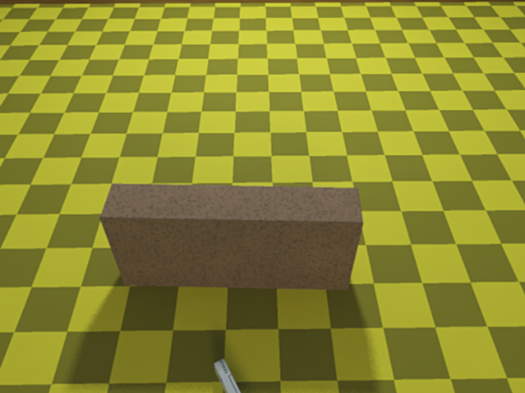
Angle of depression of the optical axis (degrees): 46
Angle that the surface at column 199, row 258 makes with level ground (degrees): 90
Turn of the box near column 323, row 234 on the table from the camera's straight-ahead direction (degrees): 89
